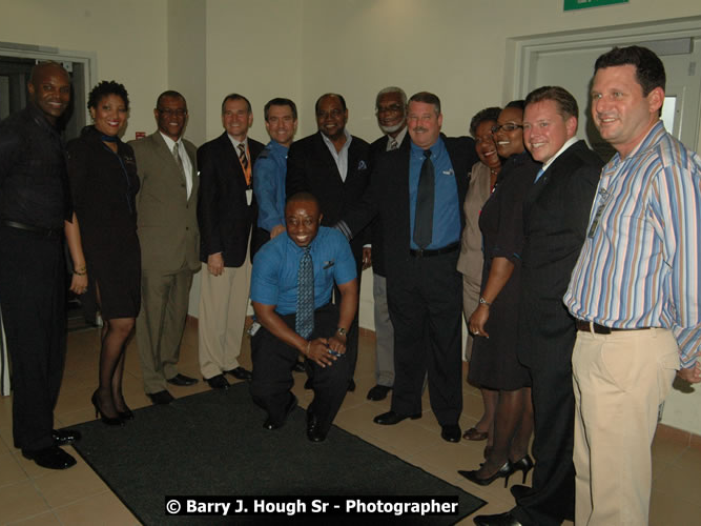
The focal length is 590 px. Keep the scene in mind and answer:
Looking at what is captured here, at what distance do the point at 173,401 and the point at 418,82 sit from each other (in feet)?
9.39

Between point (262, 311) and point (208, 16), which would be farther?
point (208, 16)

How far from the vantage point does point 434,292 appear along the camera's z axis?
3.16m

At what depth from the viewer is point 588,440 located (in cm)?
197

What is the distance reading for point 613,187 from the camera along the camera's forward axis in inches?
72.2

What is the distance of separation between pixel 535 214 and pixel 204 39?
359cm

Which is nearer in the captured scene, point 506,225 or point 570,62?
point 506,225

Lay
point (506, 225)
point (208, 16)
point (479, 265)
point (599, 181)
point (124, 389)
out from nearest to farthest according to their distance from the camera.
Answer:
point (599, 181)
point (506, 225)
point (479, 265)
point (124, 389)
point (208, 16)

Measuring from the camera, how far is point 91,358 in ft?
14.4

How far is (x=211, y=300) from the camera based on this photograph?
12.7ft

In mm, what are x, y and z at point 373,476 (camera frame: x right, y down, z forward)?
(109, 1008, 2808)

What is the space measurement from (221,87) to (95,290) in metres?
2.44

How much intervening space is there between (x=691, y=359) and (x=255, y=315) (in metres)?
2.04

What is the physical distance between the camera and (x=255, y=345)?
3212mm

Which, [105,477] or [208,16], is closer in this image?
[105,477]

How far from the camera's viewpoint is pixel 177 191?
11.7 feet

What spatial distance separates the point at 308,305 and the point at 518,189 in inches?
49.6

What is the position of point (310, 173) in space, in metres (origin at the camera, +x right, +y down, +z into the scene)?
(-0.25, -0.55, 3.61)

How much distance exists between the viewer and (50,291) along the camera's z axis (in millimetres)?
2733

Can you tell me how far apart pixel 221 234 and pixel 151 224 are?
0.44m

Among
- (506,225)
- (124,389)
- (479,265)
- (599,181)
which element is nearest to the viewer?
(599,181)

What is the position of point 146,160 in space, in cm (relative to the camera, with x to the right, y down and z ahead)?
(-120, -60, 344)

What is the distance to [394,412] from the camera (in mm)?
3425
